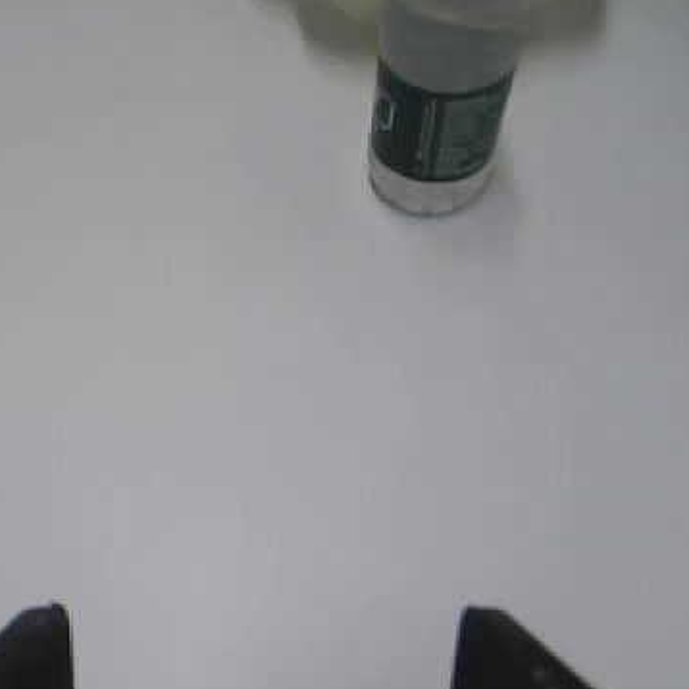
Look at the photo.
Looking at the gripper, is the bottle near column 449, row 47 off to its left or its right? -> right
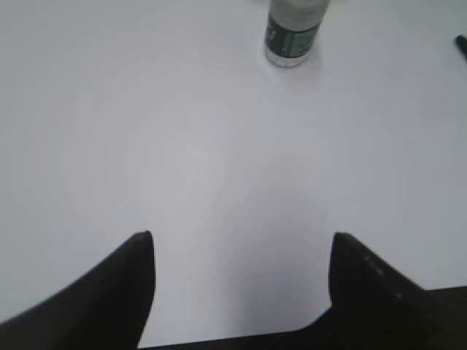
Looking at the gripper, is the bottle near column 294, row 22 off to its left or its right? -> right
